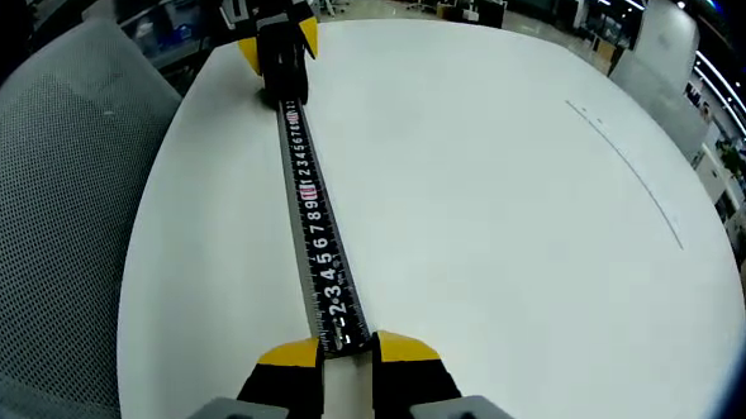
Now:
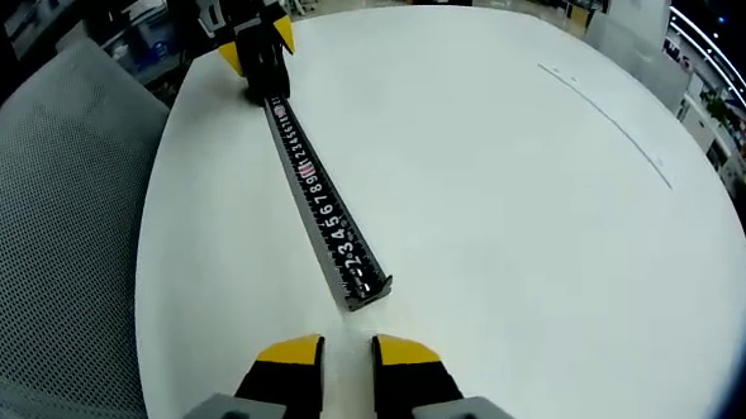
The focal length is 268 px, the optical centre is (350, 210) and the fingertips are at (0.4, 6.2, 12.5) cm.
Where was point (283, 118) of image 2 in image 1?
[294, 126]
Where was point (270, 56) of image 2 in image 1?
[290, 57]
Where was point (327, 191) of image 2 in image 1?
[325, 223]
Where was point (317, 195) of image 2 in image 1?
[313, 224]
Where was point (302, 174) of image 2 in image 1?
[302, 194]
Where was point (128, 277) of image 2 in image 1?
[117, 267]
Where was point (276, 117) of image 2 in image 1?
[288, 123]
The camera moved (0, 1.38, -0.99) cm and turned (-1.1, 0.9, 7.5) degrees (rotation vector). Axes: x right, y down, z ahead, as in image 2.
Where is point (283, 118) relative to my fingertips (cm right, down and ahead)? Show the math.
Same point in image 1: (294, 126)
Lens distortion: too large to triangulate
Depth by eye: about 23.3 cm
Right of the camera: about -6.3 cm
Down from the camera: about -8.6 cm
Offset = (right, down, depth) - fingertips = (-6.3, -8.6, 23.3) - (0.4, 6.2, 12.5) = (-6.7, -14.8, 10.8) cm
Between the fingers? no
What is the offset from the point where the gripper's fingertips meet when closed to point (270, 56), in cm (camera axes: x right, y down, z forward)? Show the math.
Same point in image 1: (290, 57)
Lens distortion: too large to triangulate
Depth by eye: about 24.0 cm
Right of the camera: about -8.4 cm
Down from the camera: about -16.3 cm
Offset = (right, down, depth) - fingertips = (-8.4, -16.3, 24.0) - (0.4, 6.2, 12.5) = (-8.8, -22.5, 11.5) cm
Between the fingers? no
